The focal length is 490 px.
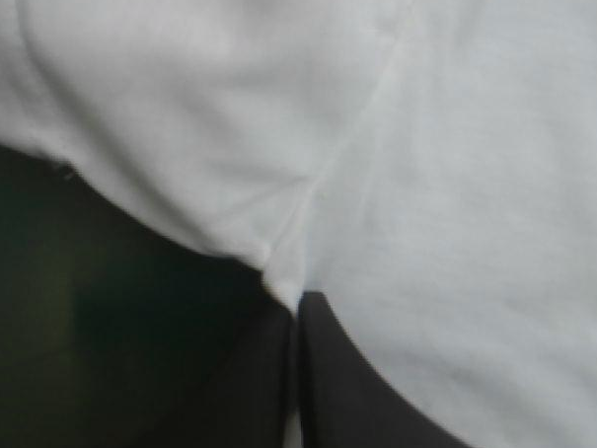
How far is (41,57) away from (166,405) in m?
0.091

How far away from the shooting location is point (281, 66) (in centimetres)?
12.0

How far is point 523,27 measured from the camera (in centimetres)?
12.7

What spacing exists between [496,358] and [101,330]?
10.2 cm

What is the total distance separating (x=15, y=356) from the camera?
12.5 cm

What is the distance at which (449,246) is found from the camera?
12.8cm

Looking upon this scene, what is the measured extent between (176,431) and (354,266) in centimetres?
7.0

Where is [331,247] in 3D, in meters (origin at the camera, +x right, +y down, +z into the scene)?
(0.008, 0.006, 0.126)

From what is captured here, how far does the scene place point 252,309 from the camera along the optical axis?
12.6 cm

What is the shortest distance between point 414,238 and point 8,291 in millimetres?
103

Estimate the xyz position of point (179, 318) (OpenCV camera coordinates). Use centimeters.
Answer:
(-3.0, 2.4, 12.6)

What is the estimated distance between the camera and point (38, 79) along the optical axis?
11.4cm

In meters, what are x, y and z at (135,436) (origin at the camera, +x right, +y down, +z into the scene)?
(-0.042, 0.055, 0.130)

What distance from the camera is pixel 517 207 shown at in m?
0.130

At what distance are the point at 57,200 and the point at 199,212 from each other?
3.5 cm

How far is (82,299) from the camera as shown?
0.406 feet

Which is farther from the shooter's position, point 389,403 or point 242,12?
point 242,12

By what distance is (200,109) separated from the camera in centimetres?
11.8

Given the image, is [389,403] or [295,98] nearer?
[389,403]

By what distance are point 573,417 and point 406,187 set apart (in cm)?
7.6

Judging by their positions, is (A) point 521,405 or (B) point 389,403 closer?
(B) point 389,403
